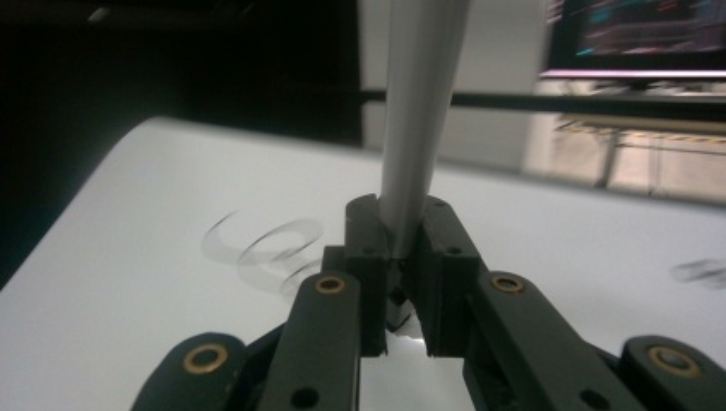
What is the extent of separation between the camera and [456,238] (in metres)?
0.082

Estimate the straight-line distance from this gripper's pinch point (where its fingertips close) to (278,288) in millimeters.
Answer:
72

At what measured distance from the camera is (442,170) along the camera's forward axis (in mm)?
160

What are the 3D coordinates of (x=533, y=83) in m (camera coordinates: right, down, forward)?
(0.633, -0.451, 1.371)

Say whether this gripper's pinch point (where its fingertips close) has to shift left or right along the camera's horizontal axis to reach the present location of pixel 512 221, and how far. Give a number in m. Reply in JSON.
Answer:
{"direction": "right", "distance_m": 0.047}

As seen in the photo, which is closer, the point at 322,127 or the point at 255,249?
the point at 255,249

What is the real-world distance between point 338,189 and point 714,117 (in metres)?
0.942

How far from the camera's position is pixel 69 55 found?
2.872 feet

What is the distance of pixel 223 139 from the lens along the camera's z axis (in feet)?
0.785

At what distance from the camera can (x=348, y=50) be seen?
1.469 metres

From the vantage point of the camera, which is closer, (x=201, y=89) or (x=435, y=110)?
(x=435, y=110)

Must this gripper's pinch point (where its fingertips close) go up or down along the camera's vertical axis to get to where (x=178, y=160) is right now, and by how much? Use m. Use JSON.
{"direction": "up", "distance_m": 0.037}

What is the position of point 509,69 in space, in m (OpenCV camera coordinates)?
(0.550, -0.508, 1.387)

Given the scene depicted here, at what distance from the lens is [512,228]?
0.136 m

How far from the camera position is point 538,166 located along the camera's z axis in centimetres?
173.2

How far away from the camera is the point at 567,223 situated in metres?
0.128

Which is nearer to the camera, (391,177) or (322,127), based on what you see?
(391,177)

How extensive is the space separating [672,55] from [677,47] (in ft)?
0.084

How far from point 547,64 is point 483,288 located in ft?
4.999

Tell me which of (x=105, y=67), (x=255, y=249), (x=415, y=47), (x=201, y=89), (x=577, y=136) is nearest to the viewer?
(x=415, y=47)

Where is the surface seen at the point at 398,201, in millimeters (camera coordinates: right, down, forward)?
(8, -1, 86)

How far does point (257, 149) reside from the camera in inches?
8.61

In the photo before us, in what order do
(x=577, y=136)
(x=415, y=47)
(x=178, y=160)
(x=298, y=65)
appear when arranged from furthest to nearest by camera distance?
(x=577, y=136) → (x=298, y=65) → (x=178, y=160) → (x=415, y=47)

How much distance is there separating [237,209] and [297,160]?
0.041m

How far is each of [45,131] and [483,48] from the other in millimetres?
1372

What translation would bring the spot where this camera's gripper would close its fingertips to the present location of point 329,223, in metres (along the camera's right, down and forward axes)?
(-0.023, 0.002, 0.055)

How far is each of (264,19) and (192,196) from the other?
121.8 cm
